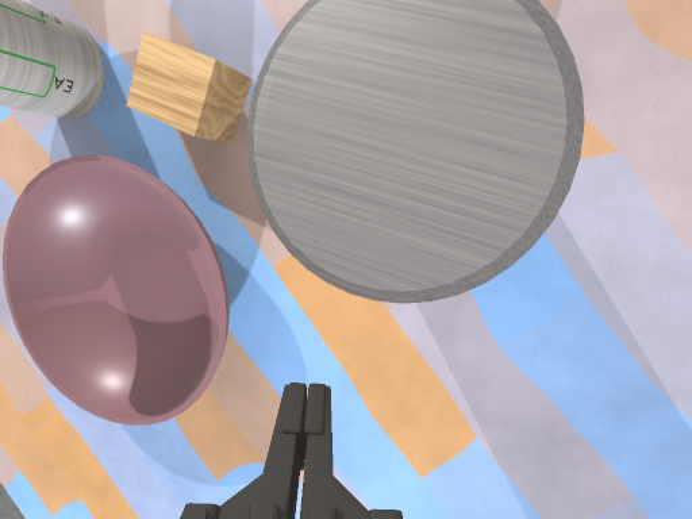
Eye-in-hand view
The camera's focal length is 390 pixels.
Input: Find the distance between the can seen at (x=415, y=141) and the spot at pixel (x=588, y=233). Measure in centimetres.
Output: 13.1cm
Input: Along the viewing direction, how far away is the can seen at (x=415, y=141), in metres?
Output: 0.081m
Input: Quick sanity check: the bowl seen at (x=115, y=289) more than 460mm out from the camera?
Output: no
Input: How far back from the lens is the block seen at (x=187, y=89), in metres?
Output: 0.179m
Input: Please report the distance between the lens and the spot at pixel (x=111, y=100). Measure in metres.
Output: 0.230m
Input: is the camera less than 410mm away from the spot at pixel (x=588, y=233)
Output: yes
